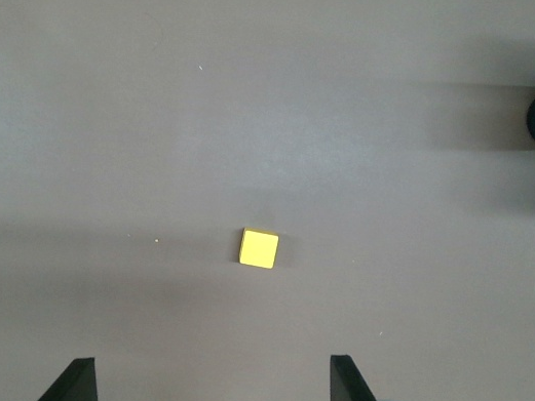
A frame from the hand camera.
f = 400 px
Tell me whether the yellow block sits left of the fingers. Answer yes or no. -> no
